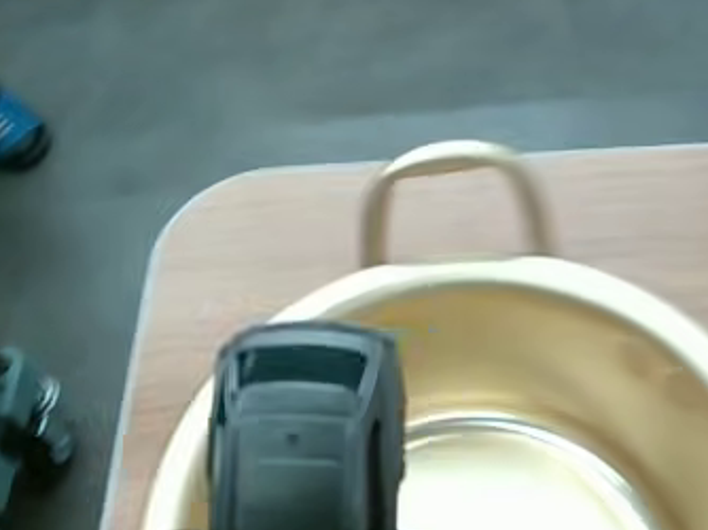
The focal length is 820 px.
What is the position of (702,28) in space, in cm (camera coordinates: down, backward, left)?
(-43.2, -150.8, -63.9)

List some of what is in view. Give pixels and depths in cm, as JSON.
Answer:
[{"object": "car", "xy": [302, 461], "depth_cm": 10.8}]

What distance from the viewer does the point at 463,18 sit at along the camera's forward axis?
161.6 cm

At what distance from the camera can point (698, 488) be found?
8.53 inches

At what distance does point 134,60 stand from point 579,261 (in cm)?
149.0

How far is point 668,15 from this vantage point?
1.54m

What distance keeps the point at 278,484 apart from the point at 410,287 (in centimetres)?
14.1

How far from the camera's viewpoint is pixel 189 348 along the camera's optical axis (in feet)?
1.06

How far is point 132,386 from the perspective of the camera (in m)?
0.32

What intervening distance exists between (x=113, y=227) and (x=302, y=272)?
3.735 feet

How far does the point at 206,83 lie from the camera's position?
1.59 meters

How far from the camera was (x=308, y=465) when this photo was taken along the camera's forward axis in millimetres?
107

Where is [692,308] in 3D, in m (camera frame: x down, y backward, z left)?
(0.016, -0.301, -0.127)

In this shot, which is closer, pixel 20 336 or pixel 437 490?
pixel 437 490

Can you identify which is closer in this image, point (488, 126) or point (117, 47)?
point (488, 126)

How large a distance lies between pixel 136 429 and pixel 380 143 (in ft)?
3.88

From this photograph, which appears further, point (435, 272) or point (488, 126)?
point (488, 126)

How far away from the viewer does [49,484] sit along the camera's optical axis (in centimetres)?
111.5
